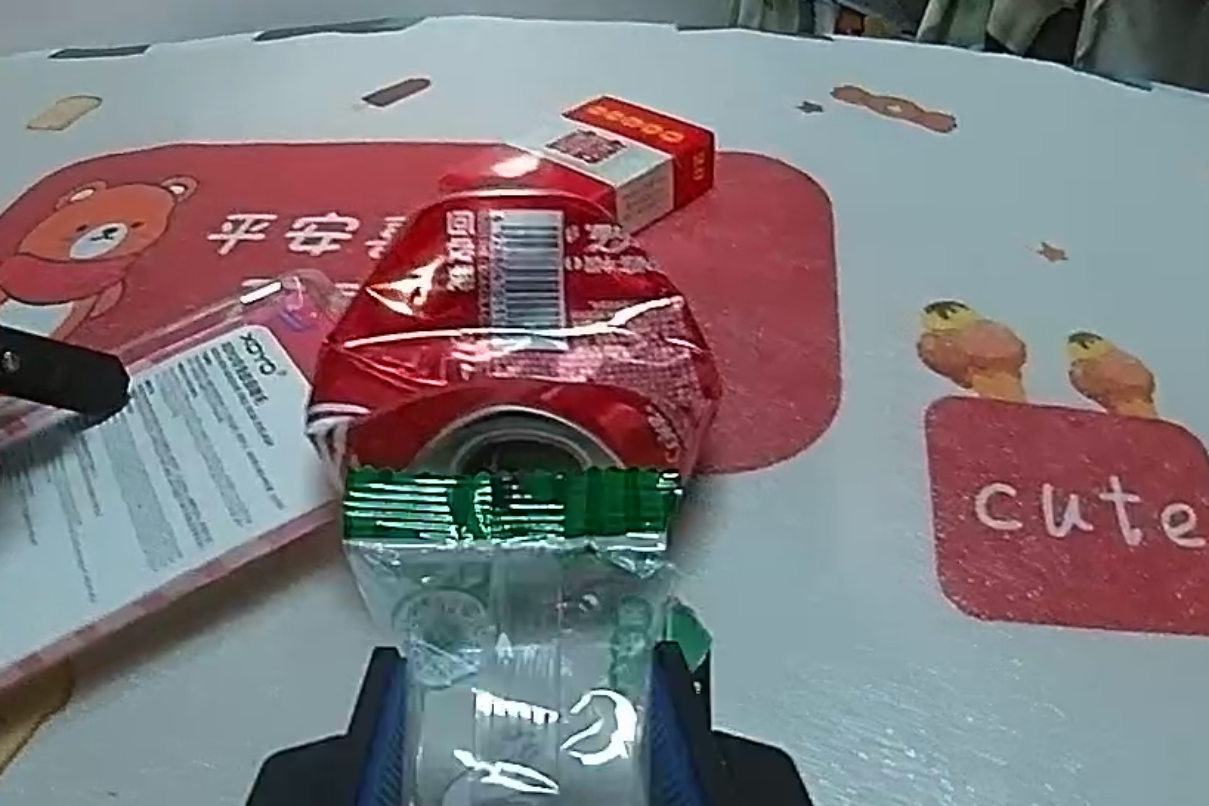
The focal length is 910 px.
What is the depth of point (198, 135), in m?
0.417
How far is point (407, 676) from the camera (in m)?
0.114
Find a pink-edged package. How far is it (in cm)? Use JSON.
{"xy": [27, 542], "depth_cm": 21.6}
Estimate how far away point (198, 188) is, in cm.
37.4
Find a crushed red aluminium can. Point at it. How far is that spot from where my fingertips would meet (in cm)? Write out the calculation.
Where the fingertips would meet: at (533, 704), depth: about 12.9 cm
Crushed red aluminium can: at (512, 329), depth: about 22.6 cm
Ahead = object depth - fingertip depth = 22.6 - 12.9 = 9.7 cm
Right of the fingertips: about -0.5 cm
Down from the fingertips: about -6.7 cm
Straight-line distance = sqrt(ahead^2 + right^2 + down^2) = sqrt(9.7^2 + (-0.5)^2 + (-6.7)^2) = 11.8 cm
